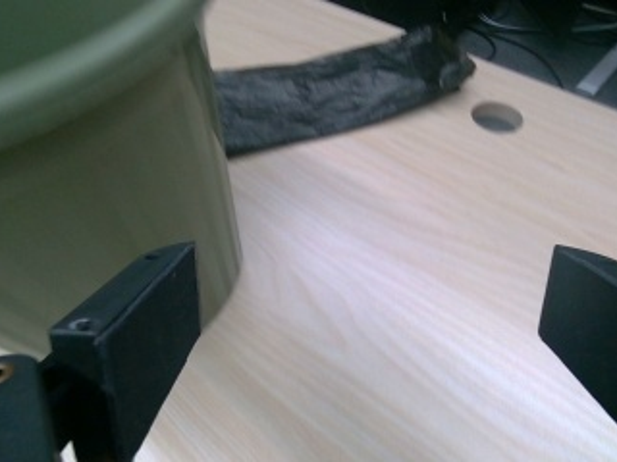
Prompt: i need the depth for point x=153, y=216
Response: Approx. 7.3 inches

Prompt: How far is point x=168, y=87 from me, looking through this camera?
Response: Approx. 6.2 inches

Prompt: How far off is point x=78, y=85 from whoever took this picture?
Response: Approx. 4.7 inches

